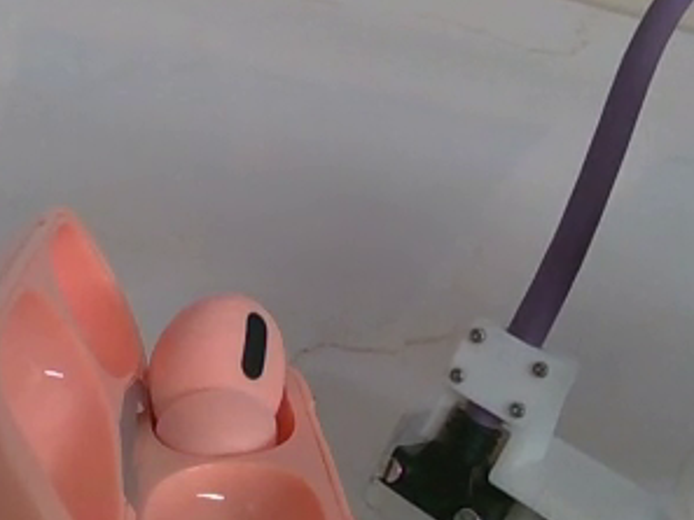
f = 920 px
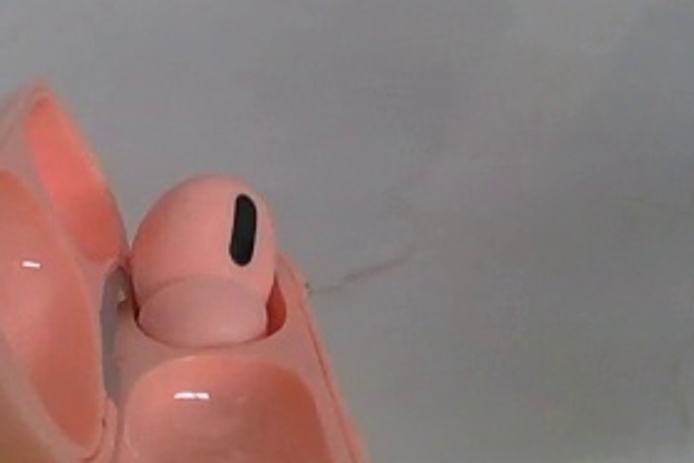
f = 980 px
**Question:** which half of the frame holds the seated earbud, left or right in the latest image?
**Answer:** left

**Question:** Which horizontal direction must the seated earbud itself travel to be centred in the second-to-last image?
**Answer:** right

